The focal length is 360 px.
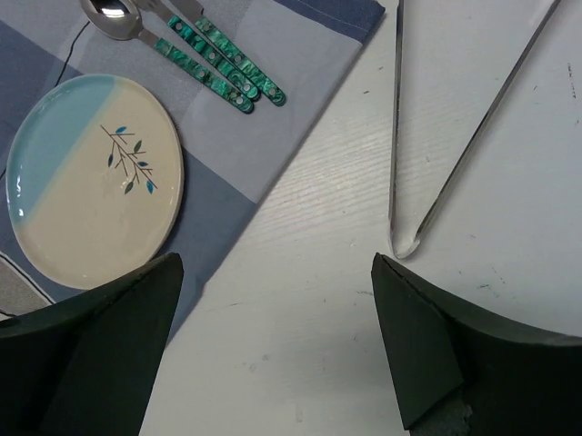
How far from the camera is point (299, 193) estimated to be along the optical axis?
297mm

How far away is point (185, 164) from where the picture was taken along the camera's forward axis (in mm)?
323

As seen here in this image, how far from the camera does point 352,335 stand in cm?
28.1

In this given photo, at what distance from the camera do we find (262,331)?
30.1 cm

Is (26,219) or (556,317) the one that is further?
(26,219)

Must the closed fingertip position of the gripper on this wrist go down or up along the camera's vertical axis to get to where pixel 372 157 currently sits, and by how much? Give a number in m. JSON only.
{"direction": "up", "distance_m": 0.069}

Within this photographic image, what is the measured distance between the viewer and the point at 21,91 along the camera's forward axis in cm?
38.4

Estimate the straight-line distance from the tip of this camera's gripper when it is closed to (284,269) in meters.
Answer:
0.150

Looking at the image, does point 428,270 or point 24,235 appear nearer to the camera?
point 428,270

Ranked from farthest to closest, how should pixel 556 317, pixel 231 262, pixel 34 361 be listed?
pixel 231 262
pixel 556 317
pixel 34 361

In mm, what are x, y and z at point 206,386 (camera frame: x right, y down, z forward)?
(-75, 144, 313)

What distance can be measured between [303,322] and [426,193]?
0.141 metres

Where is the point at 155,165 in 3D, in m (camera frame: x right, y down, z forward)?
(-0.126, -0.053, 0.328)

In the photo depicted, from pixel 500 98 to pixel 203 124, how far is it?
24.1cm

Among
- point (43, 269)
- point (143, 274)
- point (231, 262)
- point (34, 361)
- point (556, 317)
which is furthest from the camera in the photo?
point (43, 269)

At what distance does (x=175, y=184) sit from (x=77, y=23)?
216mm

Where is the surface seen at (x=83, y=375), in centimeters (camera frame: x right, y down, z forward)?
(-4.7, 3.5, 8.0)

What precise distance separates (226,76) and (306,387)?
0.896ft

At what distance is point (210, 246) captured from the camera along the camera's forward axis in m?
0.312

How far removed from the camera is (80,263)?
34.6 centimetres

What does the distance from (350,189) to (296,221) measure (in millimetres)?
52

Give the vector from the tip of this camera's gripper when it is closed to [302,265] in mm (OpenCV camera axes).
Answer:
(15, 18, 145)

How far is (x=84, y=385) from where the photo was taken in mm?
81

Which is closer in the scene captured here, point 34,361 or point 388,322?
point 34,361

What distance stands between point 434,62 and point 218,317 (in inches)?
10.76

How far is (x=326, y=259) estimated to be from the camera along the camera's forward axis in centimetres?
28.9

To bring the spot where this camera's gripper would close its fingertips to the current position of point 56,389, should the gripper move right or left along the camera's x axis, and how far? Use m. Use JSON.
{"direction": "left", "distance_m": 0.041}
